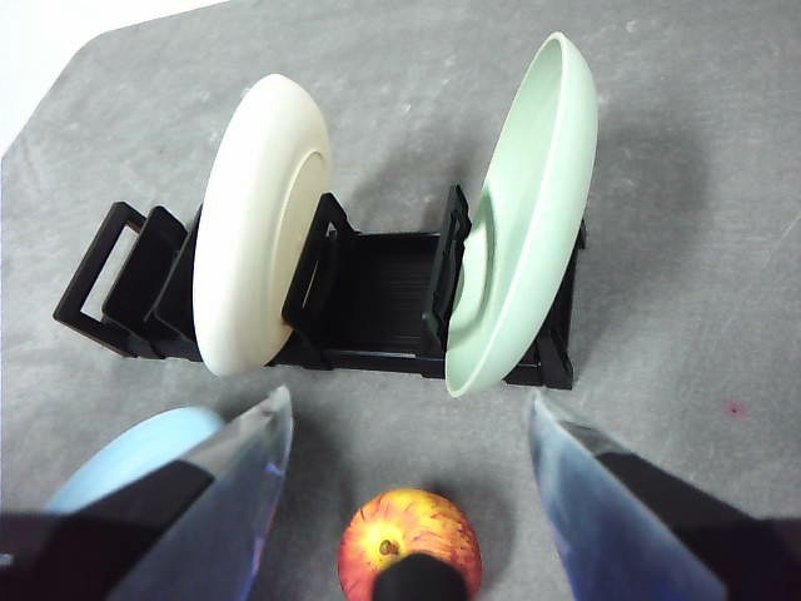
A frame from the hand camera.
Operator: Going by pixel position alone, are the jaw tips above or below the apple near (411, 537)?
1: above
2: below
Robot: 1
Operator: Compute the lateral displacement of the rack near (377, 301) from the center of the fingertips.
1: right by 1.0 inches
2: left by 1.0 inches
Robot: 2
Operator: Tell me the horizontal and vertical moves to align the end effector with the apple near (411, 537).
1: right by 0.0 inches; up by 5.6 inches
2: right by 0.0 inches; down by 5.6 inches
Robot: 2
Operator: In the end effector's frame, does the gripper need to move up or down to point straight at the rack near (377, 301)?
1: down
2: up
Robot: 1
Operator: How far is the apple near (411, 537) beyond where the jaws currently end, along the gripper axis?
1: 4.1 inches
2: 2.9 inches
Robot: 1
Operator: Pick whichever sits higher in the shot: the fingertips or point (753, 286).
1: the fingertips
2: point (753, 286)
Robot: 2
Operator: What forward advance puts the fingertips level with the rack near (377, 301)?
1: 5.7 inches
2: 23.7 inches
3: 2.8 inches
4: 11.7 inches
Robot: 4
